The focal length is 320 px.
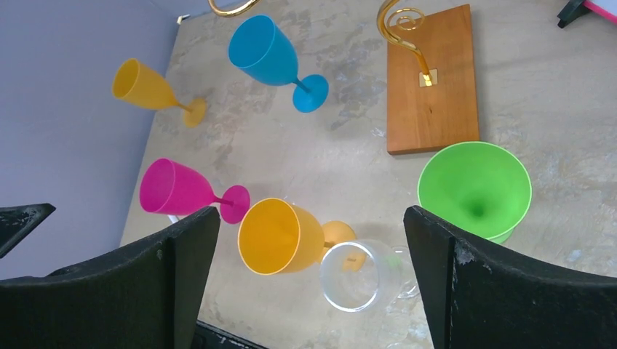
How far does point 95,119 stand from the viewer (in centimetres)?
73.4

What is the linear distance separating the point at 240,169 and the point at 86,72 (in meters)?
0.450

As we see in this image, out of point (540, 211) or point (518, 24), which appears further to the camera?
point (518, 24)

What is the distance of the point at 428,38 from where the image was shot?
0.464 meters

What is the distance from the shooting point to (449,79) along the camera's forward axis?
0.433 meters

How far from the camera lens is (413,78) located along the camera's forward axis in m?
0.461

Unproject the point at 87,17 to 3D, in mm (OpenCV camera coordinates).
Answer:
(-518, -370, 713)

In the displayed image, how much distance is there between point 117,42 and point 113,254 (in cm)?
87.9

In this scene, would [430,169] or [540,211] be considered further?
[540,211]

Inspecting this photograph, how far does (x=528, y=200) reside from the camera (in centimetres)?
23.2

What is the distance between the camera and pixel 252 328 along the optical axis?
51.8cm

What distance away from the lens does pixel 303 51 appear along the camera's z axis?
611mm

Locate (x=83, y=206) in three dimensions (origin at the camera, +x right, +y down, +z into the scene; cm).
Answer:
(-52.9, 6.0, 71.6)

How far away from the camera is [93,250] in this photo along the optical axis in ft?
2.423

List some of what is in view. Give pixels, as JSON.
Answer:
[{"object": "orange glass", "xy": [280, 236]}]

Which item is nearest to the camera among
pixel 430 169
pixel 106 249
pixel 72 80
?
pixel 430 169

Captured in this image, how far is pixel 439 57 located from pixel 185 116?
0.567 meters

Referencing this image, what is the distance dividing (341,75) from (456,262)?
50.0 centimetres
